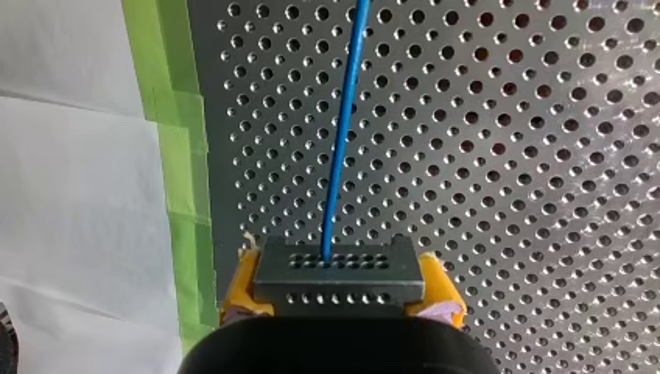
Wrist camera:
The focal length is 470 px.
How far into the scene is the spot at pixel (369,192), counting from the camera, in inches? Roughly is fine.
14 in
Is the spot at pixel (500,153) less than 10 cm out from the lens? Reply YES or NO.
NO
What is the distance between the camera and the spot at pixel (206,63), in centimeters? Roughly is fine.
33 cm
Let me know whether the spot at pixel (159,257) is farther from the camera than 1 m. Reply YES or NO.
NO
